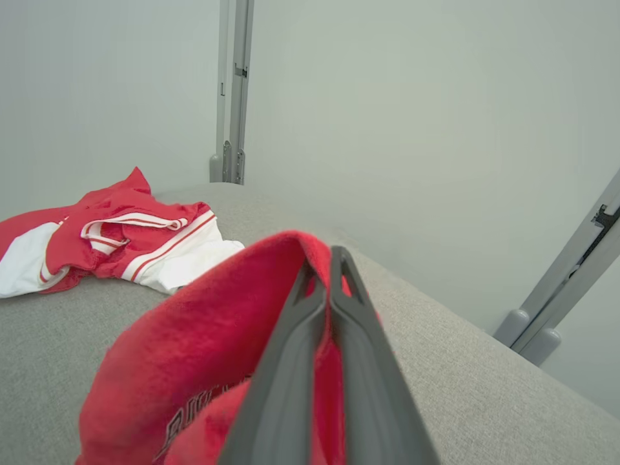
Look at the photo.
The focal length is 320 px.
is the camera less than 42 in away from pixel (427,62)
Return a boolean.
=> true
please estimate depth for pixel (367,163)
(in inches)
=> 31.7
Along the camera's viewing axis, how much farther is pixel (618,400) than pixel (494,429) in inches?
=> 11.3
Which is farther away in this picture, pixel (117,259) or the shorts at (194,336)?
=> pixel (117,259)
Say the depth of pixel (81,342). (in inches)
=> 11.5
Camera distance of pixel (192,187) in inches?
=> 23.9
